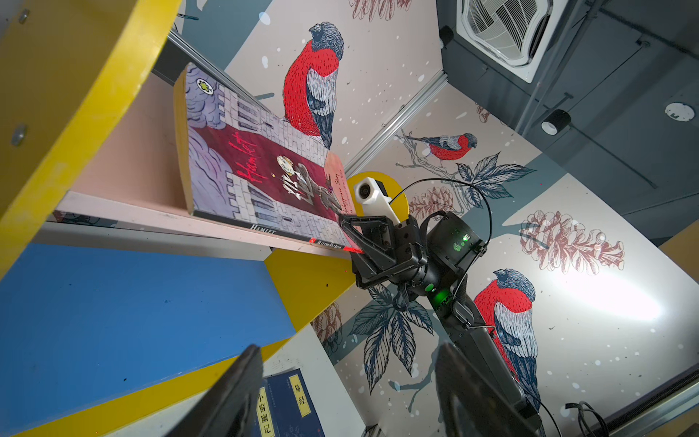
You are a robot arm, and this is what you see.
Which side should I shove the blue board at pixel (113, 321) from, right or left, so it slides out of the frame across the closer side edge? right
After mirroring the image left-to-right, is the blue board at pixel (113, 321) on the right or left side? right
